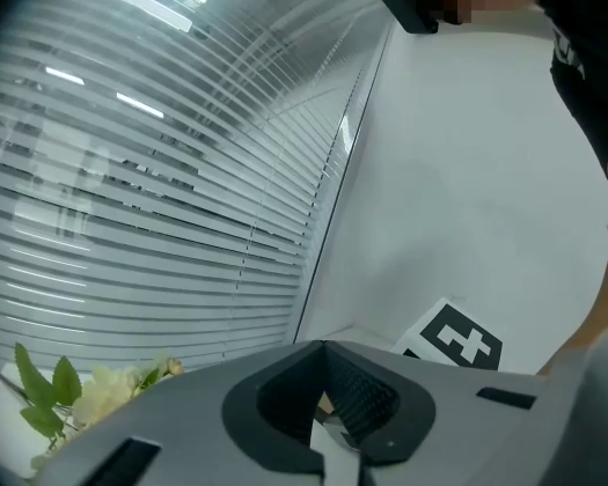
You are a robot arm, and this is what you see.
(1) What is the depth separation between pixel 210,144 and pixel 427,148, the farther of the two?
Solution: The range offset of pixel 427,148 beyond pixel 210,144 is 32.7 cm.
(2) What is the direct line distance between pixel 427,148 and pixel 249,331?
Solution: Taking depth into account, pixel 427,148 and pixel 249,331 are 84.5 cm apart.
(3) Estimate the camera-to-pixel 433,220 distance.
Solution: Seen from the camera, pixel 433,220 lies at a depth of 50.3 cm.
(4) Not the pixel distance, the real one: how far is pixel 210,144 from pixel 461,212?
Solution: In the real scene, pixel 210,144 and pixel 461,212 are separated by 69.0 cm, point to point.
